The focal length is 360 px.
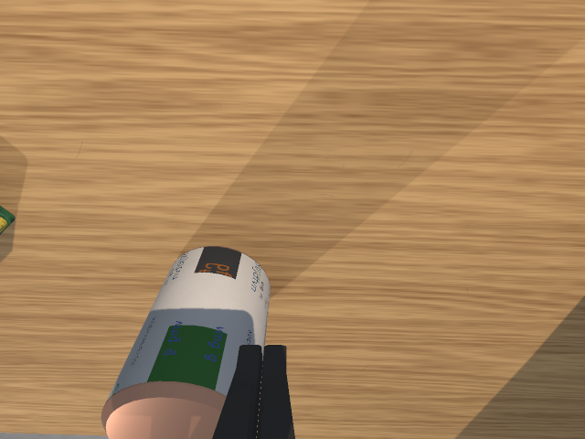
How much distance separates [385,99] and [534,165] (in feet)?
0.33

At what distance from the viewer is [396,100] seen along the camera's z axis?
194 millimetres

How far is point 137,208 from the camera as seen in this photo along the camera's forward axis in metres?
0.23

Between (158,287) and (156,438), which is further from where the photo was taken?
(158,287)

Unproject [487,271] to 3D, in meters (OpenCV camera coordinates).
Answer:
(0.139, 0.037, 0.254)

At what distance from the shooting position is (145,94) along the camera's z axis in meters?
0.20

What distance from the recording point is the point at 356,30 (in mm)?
177

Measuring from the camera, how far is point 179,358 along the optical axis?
16.5cm

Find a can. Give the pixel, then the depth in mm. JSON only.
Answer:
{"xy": [189, 347], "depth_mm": 171}

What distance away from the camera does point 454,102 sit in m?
0.19

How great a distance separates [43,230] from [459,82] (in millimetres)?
274

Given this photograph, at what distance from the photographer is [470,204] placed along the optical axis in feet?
0.74

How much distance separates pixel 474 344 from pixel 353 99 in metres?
0.23

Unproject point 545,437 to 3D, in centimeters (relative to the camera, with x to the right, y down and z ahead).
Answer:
(25.8, 22.2, 36.4)

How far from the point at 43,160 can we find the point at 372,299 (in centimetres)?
23.8

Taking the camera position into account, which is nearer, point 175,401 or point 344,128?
point 175,401

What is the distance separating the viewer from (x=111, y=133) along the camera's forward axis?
0.678 feet
